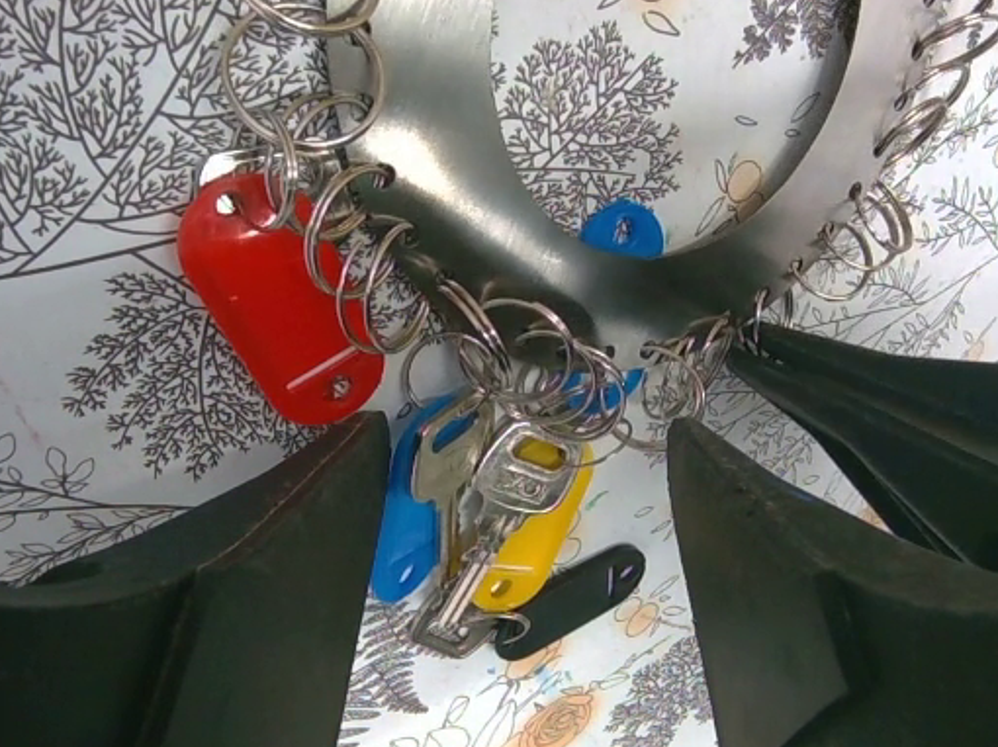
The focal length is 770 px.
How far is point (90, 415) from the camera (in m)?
0.12
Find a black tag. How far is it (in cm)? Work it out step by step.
Location: (576, 589)
Edges: (493, 644), (642, 557)
Apparent span = √((642 − 493)² + (644 − 557)²) = 173 px
True span ≈ 4.8 cm
Distance = focal length × true span / apparent span = 770 × 4.8 / 173 = 21.4 cm
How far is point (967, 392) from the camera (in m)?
0.14
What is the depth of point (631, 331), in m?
0.17
